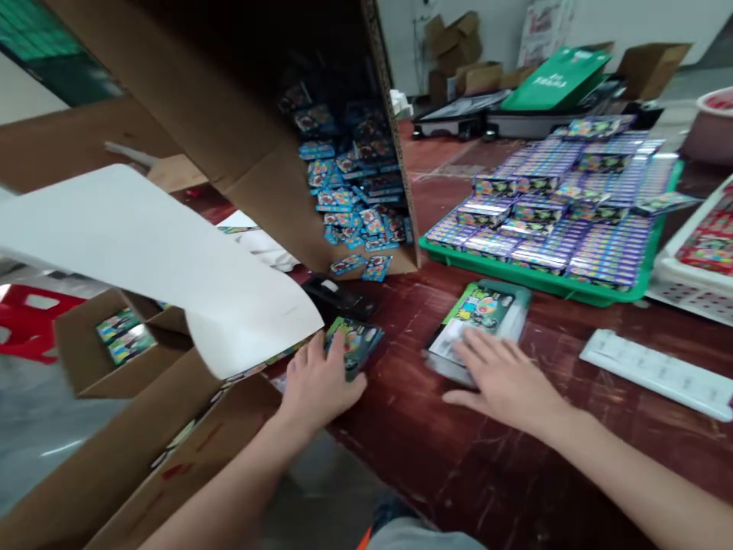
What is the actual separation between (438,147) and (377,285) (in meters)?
0.974

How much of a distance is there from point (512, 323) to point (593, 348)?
0.110 metres

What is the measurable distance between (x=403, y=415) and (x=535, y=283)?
0.351 meters

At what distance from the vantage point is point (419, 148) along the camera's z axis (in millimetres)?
1097

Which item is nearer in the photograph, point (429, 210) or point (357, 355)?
point (357, 355)

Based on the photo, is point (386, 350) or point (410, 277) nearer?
point (386, 350)

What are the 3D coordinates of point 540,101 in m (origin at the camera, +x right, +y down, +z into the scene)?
(0.637, -0.849, 0.808)

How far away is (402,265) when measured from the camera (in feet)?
1.854

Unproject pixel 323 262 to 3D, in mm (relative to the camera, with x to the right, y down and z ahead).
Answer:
(-98, -39, 588)

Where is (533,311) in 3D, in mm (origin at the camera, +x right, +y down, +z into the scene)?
(295, 86, 398)

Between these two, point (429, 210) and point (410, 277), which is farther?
point (429, 210)

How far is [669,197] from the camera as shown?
1.161 ft

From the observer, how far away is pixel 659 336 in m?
0.319

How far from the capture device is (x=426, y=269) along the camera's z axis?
0.538 meters

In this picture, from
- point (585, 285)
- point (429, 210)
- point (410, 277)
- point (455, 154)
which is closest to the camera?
point (585, 285)

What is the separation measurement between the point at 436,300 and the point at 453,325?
0.083 meters

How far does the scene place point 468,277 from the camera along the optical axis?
0.488 metres

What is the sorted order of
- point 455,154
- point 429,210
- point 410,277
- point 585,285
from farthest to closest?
point 455,154, point 429,210, point 410,277, point 585,285

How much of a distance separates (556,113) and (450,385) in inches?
49.70

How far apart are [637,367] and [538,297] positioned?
0.174m

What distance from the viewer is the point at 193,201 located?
1.274 m

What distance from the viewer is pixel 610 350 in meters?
0.300

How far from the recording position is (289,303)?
55.5 cm
